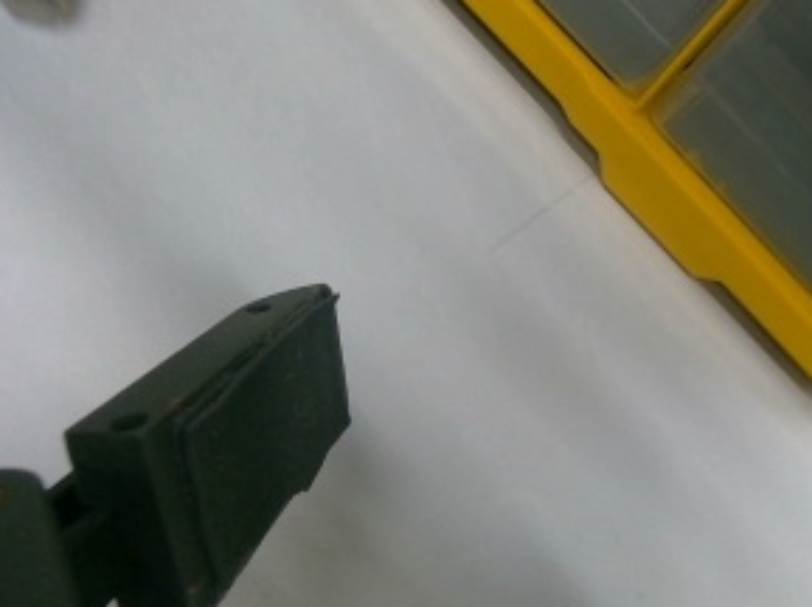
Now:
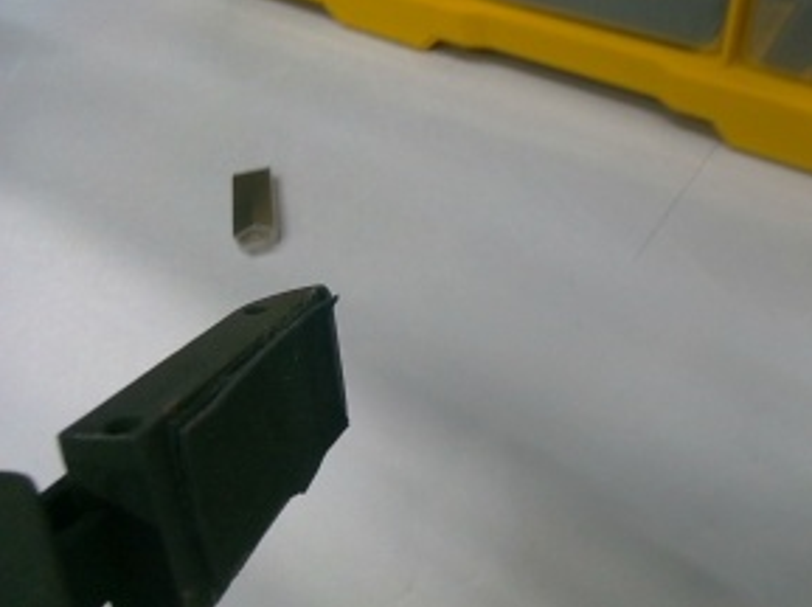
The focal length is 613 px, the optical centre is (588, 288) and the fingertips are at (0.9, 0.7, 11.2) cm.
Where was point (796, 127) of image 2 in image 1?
[665, 197]
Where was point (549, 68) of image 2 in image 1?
[465, 9]
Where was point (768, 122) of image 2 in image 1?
[645, 180]
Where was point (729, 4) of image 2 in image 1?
[664, 67]
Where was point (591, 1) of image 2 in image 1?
out of view
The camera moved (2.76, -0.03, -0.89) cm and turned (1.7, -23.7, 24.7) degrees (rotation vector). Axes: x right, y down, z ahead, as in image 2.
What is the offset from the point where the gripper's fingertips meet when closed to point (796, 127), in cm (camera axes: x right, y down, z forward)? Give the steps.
Match in image 1: (665, 197)
Lens distortion: small
Without the rotation = (665, 197) rotated by (-1.7, 23.7, -24.7) degrees = (893, 118)
Shift in x = 893 - 796 = 97 px
Pixels from centre = 893 - 588 = 305 px
Depth = (focal length * move right - pixels from centre * move ahead) / shift = (613 * 2.76 - 305 * (-0.89)) / 97 = (1691.88 - (-271.45)) / 97 = 1963.33 / 97 = 20.2 cm
Right of the camera = (x - centre x) * depth / focal length = (796 - 588) * 20.2 / 613 = 6.9 cm
Down from the camera = (y - centre y) * depth / focal length = (127 - 288) * 20.2 / 613 = -5.3 cm
From the fingertips = (right, down, depth) - fingertips = (6.9, -5.3, 20.2) - (0.9, 0.7, 11.2) = (6.0, -6.0, 9.0) cm
Would the fingertips close on that exact spot? no
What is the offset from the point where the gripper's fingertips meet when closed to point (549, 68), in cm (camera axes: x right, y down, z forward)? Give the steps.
Match in image 1: (465, 9)
Lens distortion: small
Without the rotation = (465, 9) rotated by (-1.7, 23.7, -24.7) degrees = (616, 59)
Shift in x = 616 - 549 = 67 px
Pixels from centre = 616 - 588 = 28 px
Depth = (focal length * move right - pixels from centre * move ahead) / shift = (613 * 2.76 - 28 * (-0.89)) / 67 = (1691.88 - (-24.92)) / 67 = 1716.8 / 67 = 25.6 cm
Right of the camera = (x - centre x) * depth / focal length = (549 - 588) * 25.6 / 613 = -1.6 cm
Down from the camera = (y - centre y) * depth / focal length = (68 - 288) * 25.6 / 613 = -9.2 cm
From the fingertips = (right, down, depth) - fingertips = (-1.6, -9.2, 25.6) - (0.9, 0.7, 11.2) = (-2.5, -9.9, 14.4) cm
Would the fingertips close on that exact spot? no
